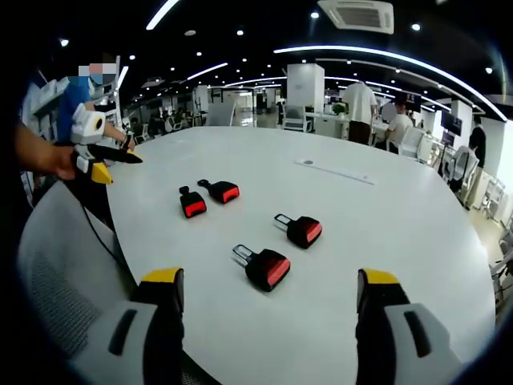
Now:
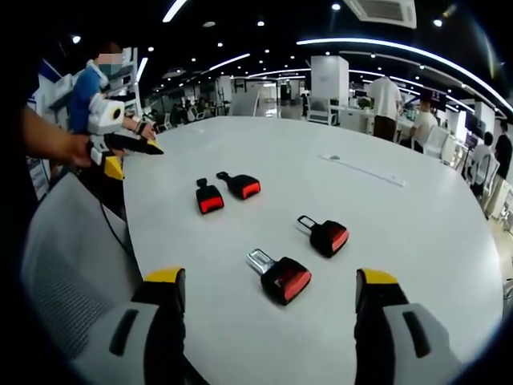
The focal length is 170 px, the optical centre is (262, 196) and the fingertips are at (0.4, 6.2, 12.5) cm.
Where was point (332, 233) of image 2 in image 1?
[306, 227]
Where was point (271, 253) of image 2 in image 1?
[252, 247]
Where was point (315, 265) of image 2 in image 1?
[292, 255]
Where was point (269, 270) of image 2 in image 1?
[252, 262]
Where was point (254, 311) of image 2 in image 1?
[240, 299]
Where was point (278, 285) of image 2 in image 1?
[260, 274]
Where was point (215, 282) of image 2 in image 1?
[203, 276]
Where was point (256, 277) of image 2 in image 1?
[241, 268]
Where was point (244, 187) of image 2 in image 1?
[224, 192]
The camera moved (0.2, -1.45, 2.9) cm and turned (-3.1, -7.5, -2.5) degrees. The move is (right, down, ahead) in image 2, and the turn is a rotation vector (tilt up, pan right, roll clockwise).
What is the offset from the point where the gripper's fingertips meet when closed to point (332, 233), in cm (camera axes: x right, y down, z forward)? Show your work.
In image 1: (306, 227)
Lens distortion: too large to triangulate
Depth ≈ 22.6 cm
Right of the camera ≈ 10.0 cm
Down from the camera ≈ 5.5 cm
From the fingertips = (right, down, depth) - fingertips = (10.0, 5.5, 22.6) - (0.4, 6.2, 12.5) = (9.6, -0.7, 10.1) cm
Is that point where the fingertips would close? no
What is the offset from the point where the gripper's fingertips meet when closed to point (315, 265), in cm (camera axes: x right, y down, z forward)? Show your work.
In image 1: (292, 255)
Lens distortion: too large to triangulate
Depth ≈ 21.7 cm
Right of the camera ≈ 7.4 cm
Down from the camera ≈ 9.7 cm
From the fingertips = (right, down, depth) - fingertips = (7.4, 9.7, 21.7) - (0.4, 6.2, 12.5) = (7.0, 3.5, 9.2) cm
Is that point where the fingertips would close? no
